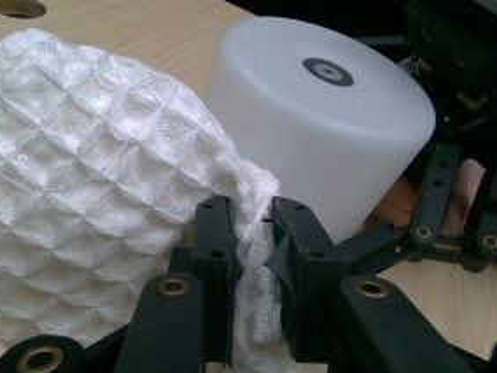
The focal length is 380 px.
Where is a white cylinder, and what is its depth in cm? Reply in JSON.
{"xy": [322, 111], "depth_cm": 11.3}
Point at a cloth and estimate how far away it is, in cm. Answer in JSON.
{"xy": [65, 158], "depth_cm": 8.6}
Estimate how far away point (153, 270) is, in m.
0.100
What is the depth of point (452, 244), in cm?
14.6
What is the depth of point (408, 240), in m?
0.146
